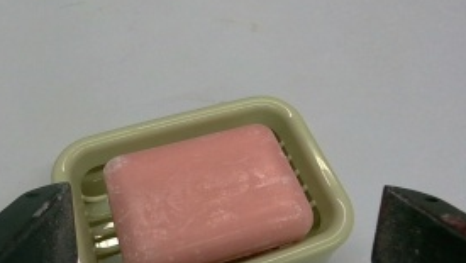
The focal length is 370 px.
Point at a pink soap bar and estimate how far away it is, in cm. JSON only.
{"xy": [209, 202], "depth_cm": 14.5}
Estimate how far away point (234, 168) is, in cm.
15.2
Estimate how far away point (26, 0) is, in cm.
26.3
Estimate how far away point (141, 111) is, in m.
0.221
